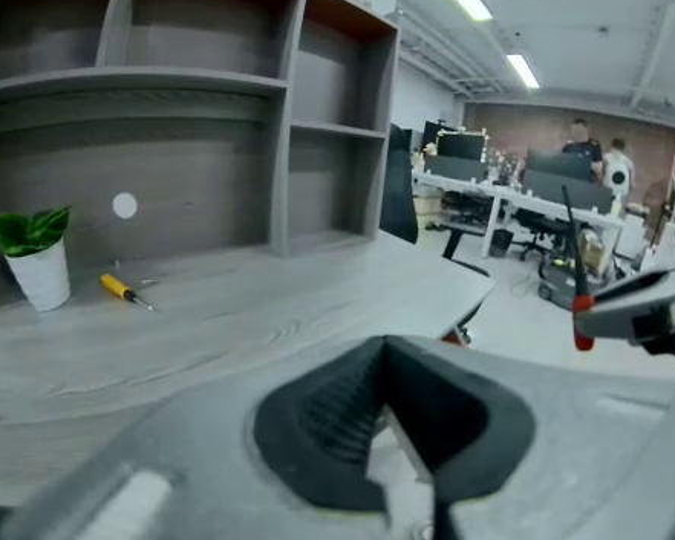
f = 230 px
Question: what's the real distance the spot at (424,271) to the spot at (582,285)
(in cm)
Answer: About 33.0 cm

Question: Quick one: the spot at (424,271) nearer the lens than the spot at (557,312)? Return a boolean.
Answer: True

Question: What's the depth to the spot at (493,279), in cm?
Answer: About 182.9 cm

